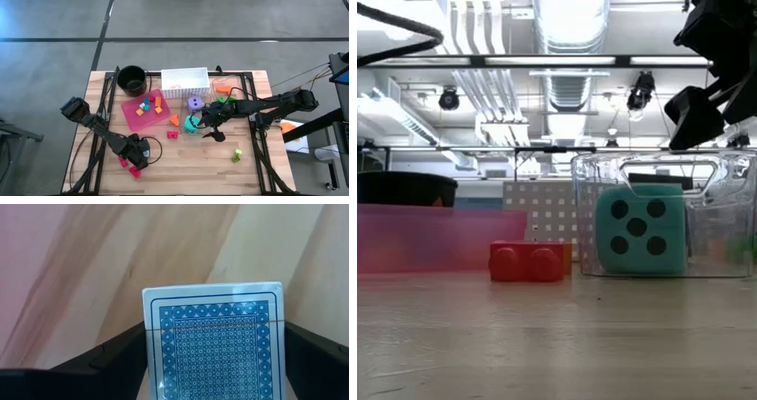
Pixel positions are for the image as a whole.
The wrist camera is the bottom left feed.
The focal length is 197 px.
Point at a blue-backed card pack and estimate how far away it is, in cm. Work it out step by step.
Position in the image: (216, 342)
Endpoints: (146, 345), (284, 340)
Span in the image = √((284 - 146)² + (345 - 340)²) = 138 px
Physical span ≈ 6.4 cm
Depth = focal length × physical span / span in the image = 197 × 6.4 / 138 = 9.1 cm
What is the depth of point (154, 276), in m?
0.11
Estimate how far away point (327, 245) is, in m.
0.11
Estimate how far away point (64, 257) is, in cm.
10.9
